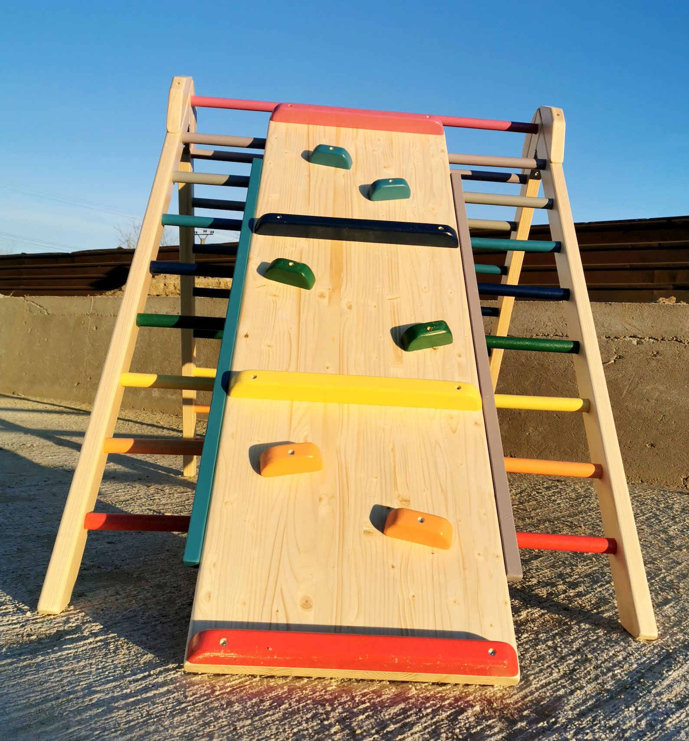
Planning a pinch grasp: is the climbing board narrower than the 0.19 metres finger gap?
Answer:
No.
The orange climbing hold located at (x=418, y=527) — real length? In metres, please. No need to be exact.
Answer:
0.1
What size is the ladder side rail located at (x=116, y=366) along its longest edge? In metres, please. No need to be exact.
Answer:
1.0
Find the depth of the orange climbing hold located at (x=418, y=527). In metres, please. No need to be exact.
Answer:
1.2
